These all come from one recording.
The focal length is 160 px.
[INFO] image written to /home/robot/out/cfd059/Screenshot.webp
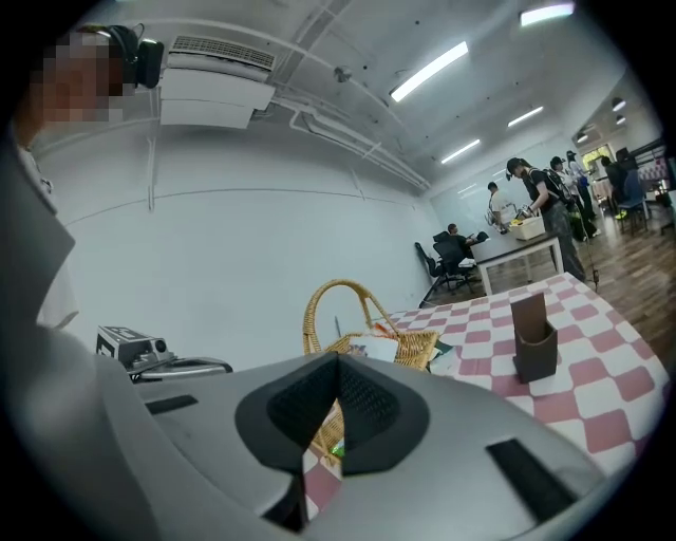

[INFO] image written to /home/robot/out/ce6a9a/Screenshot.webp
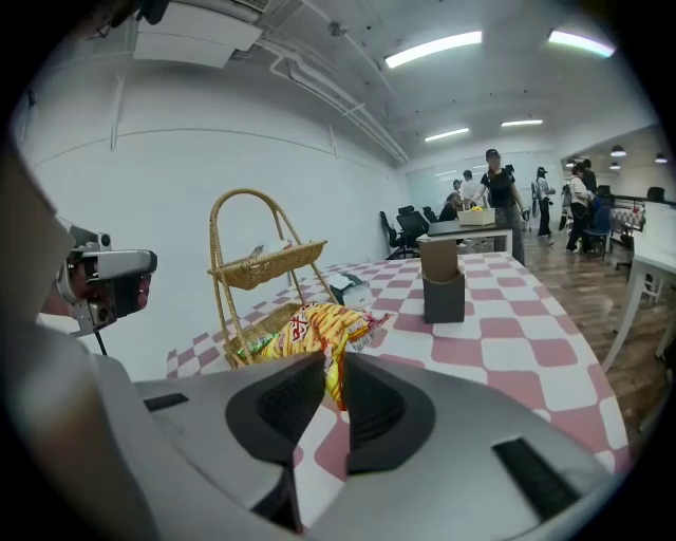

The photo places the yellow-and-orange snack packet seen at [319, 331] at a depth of 0.12m.
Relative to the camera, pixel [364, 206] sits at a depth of 2.71m.
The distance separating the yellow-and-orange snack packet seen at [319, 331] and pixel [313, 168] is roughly 2.09m.
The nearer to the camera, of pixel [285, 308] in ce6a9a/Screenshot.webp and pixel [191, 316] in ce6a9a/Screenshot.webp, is pixel [285, 308] in ce6a9a/Screenshot.webp.
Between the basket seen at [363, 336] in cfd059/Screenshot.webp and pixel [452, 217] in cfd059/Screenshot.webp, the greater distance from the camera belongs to pixel [452, 217] in cfd059/Screenshot.webp.
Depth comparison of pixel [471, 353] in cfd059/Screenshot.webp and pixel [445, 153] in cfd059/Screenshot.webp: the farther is pixel [445, 153] in cfd059/Screenshot.webp.
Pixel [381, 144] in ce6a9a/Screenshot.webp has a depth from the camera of 2.93m.
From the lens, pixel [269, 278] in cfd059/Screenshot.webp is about 1.16m away.
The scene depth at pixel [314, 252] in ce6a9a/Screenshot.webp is 0.25m.
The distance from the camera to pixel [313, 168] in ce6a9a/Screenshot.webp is 1.75m.
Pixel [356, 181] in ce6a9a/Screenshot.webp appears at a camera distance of 2.53m.
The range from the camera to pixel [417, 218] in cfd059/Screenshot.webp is 3.73m.
